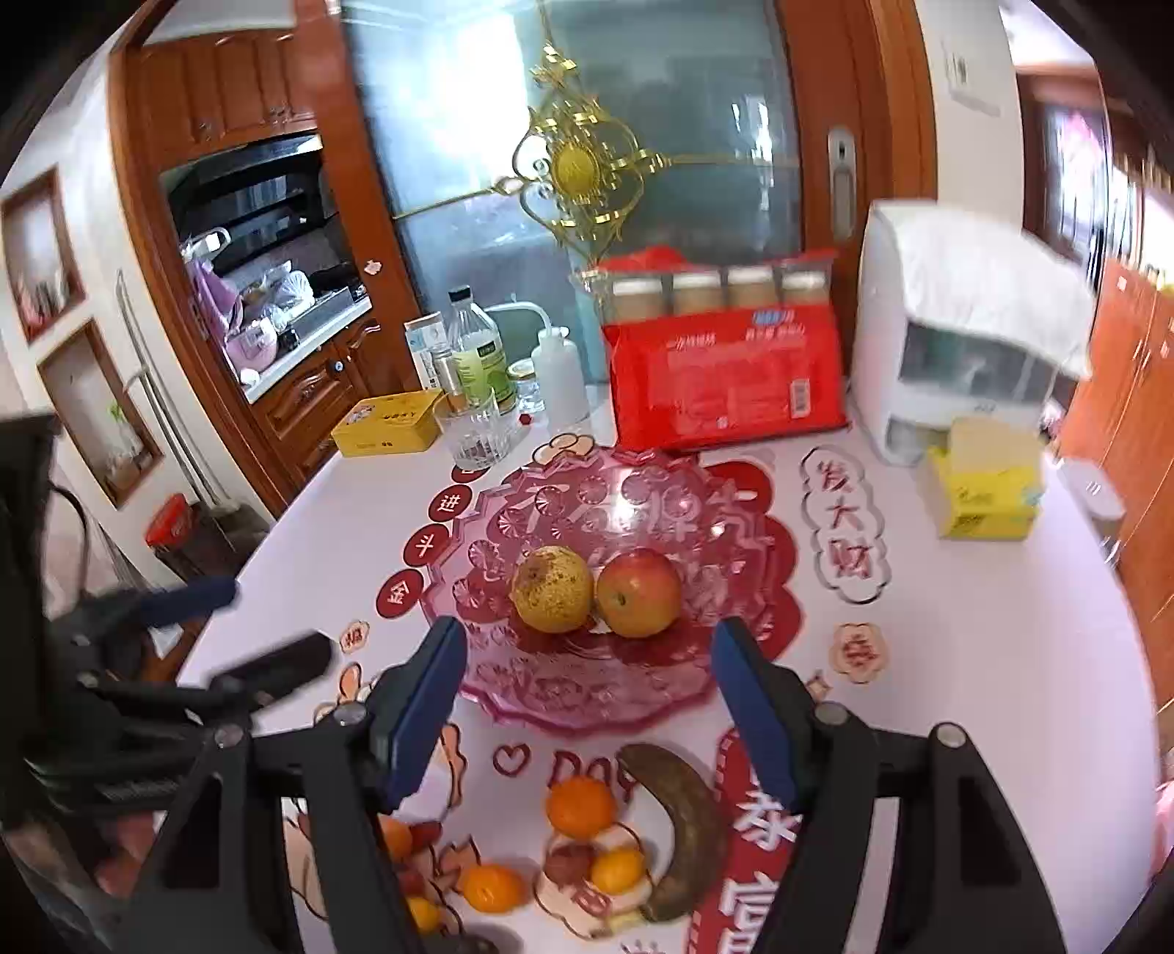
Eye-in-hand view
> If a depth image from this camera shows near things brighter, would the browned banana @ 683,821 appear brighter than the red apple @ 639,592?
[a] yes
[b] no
[a]
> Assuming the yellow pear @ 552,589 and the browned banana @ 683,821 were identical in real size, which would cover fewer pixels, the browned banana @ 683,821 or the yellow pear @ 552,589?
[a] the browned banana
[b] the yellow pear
[b]
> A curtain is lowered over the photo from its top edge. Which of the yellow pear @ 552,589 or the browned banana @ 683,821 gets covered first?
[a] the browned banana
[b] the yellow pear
[b]
